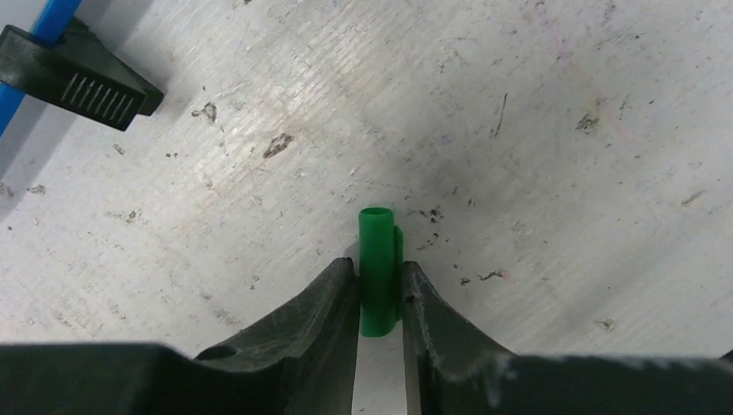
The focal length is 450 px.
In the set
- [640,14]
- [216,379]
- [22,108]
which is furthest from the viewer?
[22,108]

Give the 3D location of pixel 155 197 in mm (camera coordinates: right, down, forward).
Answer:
(-69, -3, 153)

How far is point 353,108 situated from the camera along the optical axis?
13.9cm

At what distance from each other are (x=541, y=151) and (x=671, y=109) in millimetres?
40

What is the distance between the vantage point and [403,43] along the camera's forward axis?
13.3 centimetres

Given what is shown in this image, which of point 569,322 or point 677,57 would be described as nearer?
point 677,57

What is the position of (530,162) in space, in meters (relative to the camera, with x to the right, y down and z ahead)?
(0.051, -0.014, 0.138)

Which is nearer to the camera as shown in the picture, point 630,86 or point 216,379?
point 216,379

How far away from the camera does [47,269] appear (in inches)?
6.44

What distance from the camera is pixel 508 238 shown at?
0.477ft

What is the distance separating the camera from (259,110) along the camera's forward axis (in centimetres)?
14.2

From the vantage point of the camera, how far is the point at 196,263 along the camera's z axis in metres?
0.16

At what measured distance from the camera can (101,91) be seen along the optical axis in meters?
0.12

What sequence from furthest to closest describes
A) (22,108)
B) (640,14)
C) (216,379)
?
(22,108) > (640,14) > (216,379)

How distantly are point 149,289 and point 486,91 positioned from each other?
133 millimetres

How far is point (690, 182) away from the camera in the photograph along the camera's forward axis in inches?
5.32

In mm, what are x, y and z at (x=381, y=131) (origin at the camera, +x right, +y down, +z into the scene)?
(5, -23, 140)

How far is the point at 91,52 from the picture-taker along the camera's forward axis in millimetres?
125

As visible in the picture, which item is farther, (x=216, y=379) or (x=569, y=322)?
(x=569, y=322)

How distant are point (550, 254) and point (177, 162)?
125 mm

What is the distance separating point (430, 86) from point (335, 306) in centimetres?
7.2

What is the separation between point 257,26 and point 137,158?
2.28 inches

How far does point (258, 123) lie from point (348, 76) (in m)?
0.03
